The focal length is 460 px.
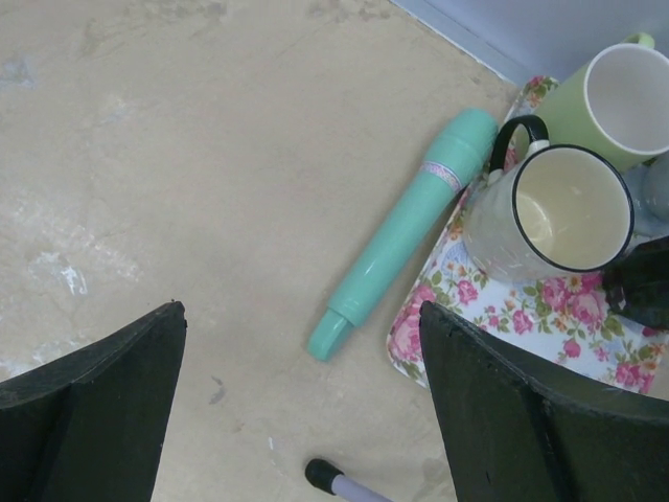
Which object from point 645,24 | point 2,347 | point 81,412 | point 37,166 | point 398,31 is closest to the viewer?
point 81,412

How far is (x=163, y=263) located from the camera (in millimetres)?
342

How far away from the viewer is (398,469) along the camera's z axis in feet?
1.15

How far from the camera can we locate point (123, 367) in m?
0.10

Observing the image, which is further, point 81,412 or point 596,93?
point 596,93

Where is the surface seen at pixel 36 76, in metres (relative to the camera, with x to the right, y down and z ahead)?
(-0.238, -0.139, 0.346)

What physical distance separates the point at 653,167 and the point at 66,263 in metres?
0.48

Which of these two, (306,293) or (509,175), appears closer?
(509,175)

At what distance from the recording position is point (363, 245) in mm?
375

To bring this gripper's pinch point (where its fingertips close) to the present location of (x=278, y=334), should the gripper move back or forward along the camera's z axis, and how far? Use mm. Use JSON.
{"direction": "forward", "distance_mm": 203}

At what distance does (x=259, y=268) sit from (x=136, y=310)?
9.8 centimetres

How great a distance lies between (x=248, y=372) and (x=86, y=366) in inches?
10.38

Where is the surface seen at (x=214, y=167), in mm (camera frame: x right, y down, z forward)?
(-97, -67, 362)

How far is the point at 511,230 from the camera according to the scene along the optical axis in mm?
313

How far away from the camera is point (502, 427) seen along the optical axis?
90mm

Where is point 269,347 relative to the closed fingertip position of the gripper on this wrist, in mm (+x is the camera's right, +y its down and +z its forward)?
(-39, 46, 199)

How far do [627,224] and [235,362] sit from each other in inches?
11.55

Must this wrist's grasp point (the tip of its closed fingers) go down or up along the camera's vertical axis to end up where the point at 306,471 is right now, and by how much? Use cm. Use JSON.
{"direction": "down", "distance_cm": 13.3}

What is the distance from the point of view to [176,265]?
0.34m

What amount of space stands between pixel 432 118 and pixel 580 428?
373mm

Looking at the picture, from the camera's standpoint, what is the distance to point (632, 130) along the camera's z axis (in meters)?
0.34

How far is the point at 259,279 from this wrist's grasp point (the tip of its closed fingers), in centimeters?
21.2

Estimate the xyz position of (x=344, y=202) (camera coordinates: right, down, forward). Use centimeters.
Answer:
(0.8, -4.0, 37.8)

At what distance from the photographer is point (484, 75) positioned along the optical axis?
0.42 meters

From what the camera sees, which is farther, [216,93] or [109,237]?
[216,93]

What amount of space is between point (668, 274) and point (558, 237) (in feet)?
0.25

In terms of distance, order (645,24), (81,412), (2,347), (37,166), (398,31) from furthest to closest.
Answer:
(398,31) > (645,24) > (37,166) > (2,347) > (81,412)
